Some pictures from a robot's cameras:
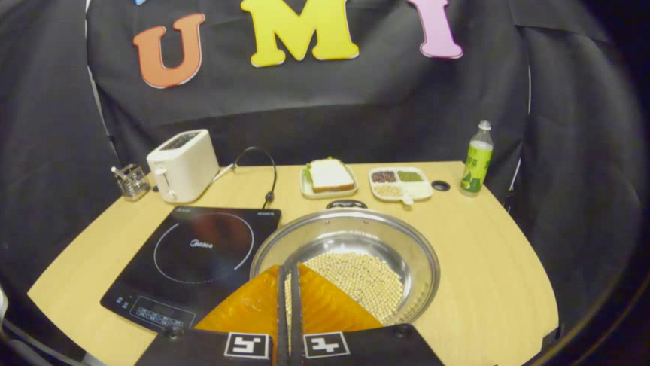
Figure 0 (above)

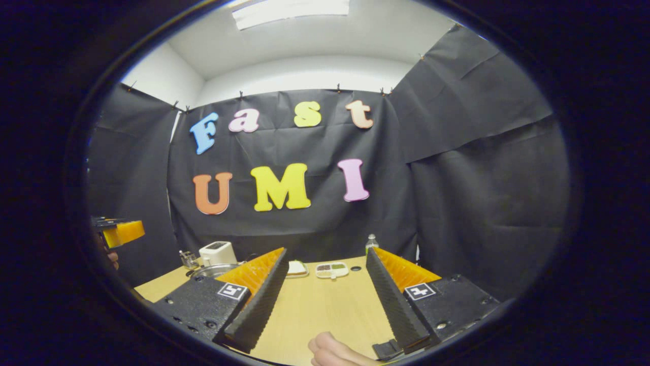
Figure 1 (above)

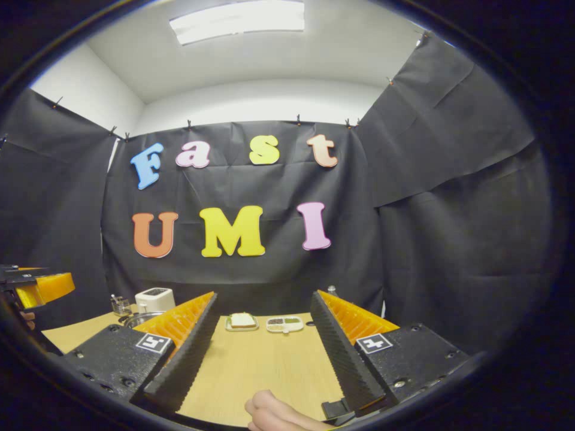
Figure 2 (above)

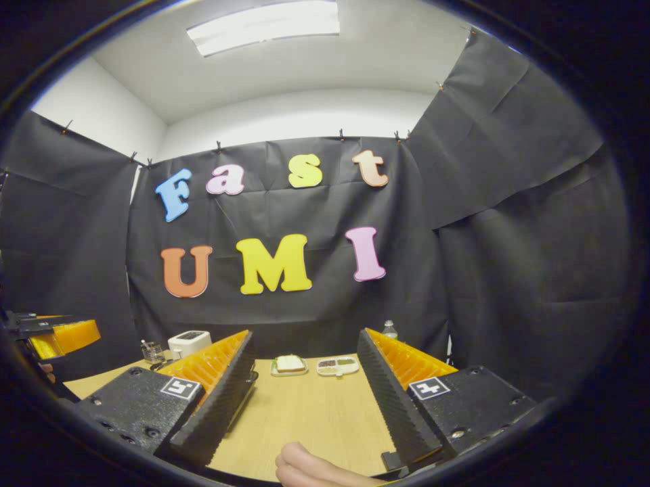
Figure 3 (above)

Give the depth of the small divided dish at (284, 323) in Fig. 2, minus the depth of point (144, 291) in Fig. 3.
-0.165 meters
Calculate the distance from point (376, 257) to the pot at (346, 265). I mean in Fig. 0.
~0.057 meters
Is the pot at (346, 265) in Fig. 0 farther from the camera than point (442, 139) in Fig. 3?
no
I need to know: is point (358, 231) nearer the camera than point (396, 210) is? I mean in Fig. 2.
no
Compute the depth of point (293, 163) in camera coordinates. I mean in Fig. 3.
~1.232 meters
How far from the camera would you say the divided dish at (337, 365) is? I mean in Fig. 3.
~0.746 meters
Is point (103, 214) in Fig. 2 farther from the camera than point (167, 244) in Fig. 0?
yes
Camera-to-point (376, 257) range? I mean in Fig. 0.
~0.417 meters
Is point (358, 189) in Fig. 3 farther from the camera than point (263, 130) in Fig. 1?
yes
